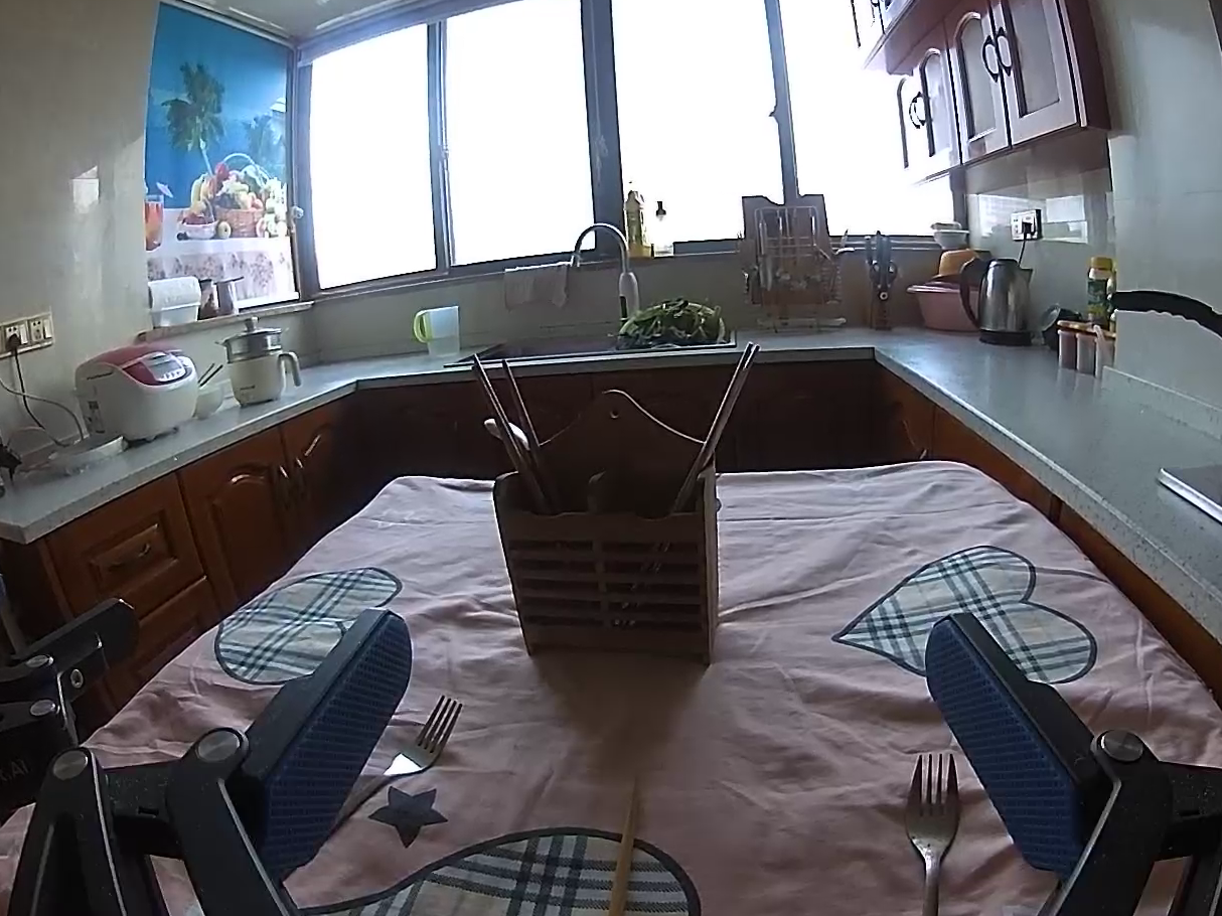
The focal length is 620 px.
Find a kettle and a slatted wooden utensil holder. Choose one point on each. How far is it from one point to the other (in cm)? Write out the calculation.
Kettle: pixel (1006, 281), depth ≈ 137.7 cm
Slatted wooden utensil holder: pixel (609, 577), depth ≈ 41.4 cm
Difference across the image ≈ 102.9 cm
Depth difference = 137.7 − 41.4 = 96.3 cm
Total distance = √(difference across the image² + depth difference²) = √(102.9² + 96.3²) = 140.9 cm
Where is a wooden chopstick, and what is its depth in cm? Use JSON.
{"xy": [626, 841], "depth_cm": 26.4}
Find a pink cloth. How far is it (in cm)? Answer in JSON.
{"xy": [771, 758], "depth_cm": 31.7}
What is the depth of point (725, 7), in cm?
191.8
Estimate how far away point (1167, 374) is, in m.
0.705
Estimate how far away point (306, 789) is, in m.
0.065
